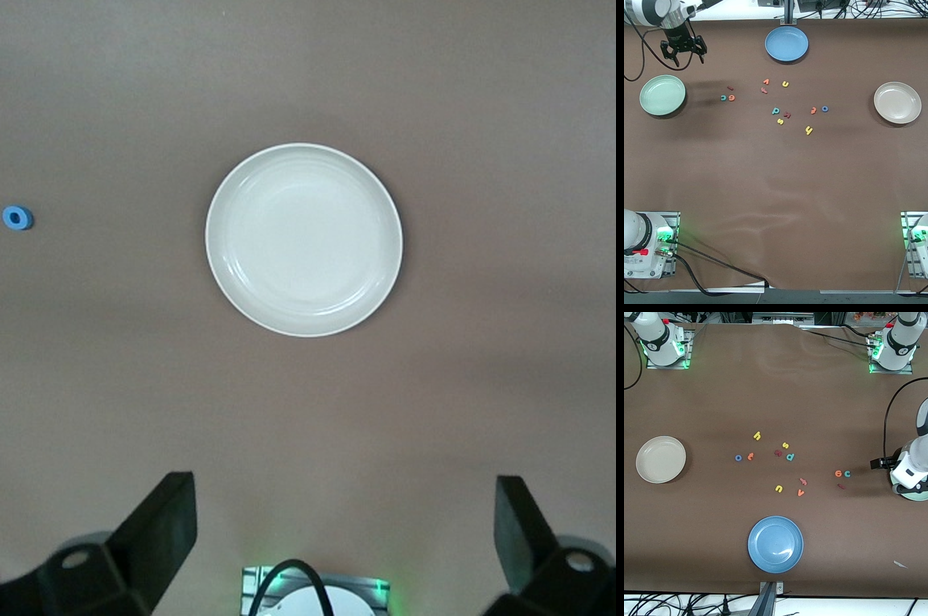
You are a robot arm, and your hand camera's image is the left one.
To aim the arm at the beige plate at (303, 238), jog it 7 cm to the left and 8 cm up.
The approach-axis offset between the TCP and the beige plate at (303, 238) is 38 cm.
